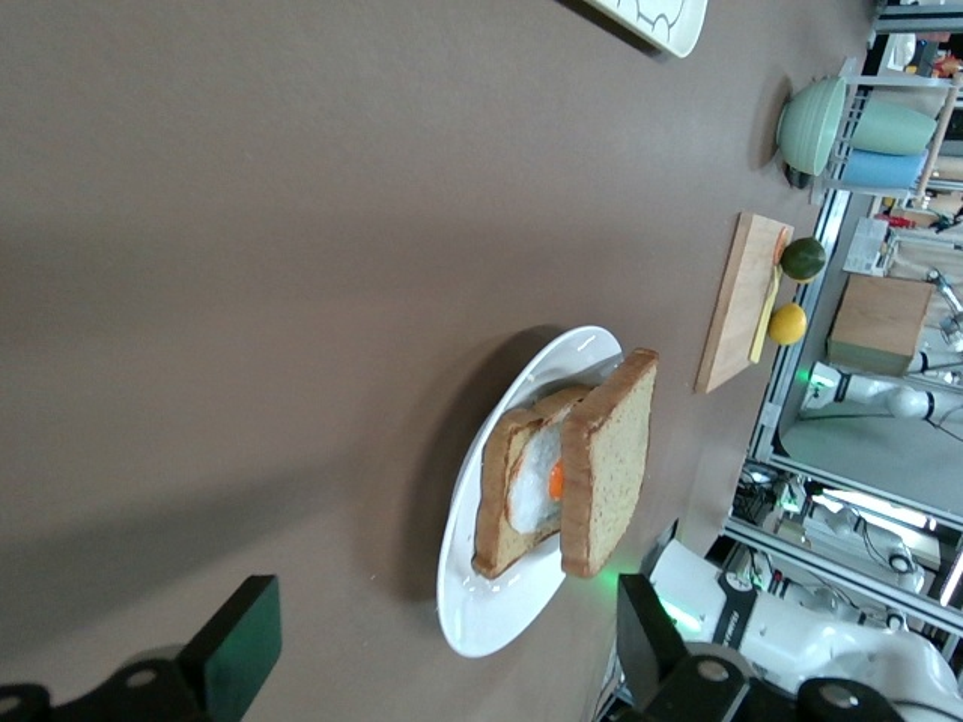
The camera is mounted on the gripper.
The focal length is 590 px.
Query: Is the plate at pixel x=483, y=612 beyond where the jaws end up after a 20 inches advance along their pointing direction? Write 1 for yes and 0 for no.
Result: 0
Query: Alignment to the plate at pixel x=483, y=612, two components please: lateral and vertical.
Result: 0.3 inches to the right, 4.6 inches down
